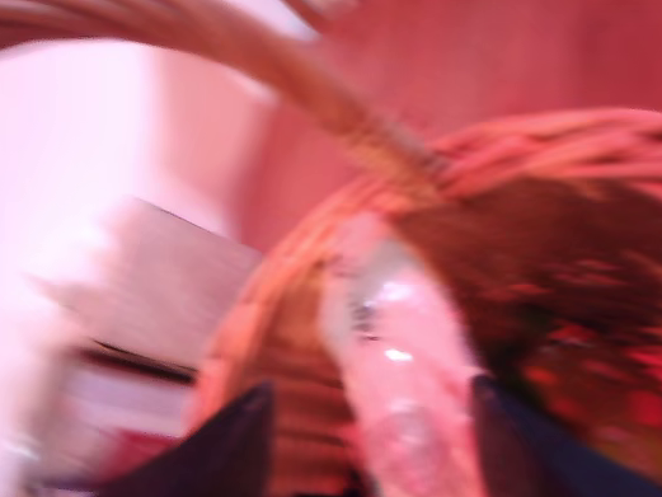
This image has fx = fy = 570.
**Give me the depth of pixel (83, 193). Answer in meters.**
0.513 m, roughly.

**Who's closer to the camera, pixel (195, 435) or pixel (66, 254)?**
Pixel (195, 435) is nearer.

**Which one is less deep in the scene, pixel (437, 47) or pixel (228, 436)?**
Pixel (228, 436) is nearer the lens.

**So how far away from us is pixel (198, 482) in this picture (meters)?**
I'd estimate 0.089 m.

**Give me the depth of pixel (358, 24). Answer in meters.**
0.548 m.

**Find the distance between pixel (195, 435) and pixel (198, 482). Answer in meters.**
Close to 0.015 m.

